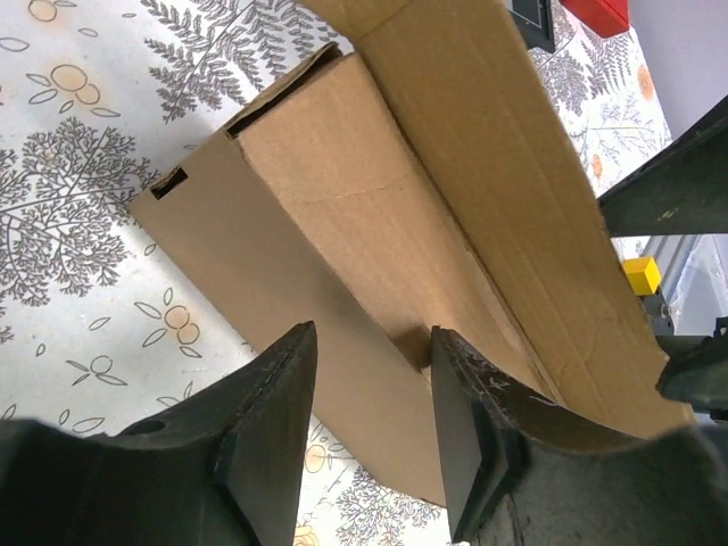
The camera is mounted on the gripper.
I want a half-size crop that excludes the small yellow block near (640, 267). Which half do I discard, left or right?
right
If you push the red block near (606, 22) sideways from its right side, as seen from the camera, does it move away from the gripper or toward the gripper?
toward the gripper
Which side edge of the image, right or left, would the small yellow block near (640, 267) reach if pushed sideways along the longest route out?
left
